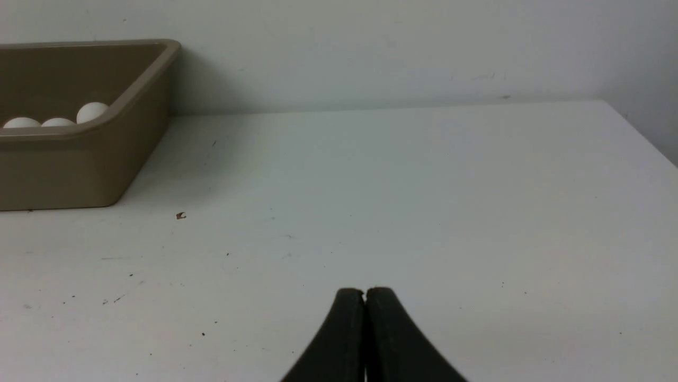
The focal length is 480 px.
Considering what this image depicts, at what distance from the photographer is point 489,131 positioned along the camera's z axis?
0.53 m

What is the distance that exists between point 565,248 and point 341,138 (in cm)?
25.6

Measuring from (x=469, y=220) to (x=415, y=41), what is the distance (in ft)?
0.81

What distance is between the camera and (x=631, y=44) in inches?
21.70

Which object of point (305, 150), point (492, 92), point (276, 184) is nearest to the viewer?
point (276, 184)

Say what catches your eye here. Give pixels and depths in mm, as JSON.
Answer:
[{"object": "bin", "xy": [79, 170], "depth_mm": 393}]

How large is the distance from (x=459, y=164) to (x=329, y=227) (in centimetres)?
15.7

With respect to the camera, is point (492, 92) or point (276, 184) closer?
point (276, 184)

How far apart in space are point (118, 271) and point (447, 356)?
0.812 ft

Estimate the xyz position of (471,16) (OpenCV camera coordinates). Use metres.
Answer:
(0.134, -0.202, 0.532)

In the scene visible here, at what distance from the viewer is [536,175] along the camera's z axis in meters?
0.45

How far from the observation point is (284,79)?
570 mm

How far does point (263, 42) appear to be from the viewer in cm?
54.5

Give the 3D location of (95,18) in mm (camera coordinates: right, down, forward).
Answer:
(-279, -199, 530)

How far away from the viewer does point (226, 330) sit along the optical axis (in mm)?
314

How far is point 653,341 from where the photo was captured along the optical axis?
0.30 metres

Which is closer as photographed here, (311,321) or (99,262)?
(311,321)

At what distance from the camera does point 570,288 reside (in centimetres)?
33.4
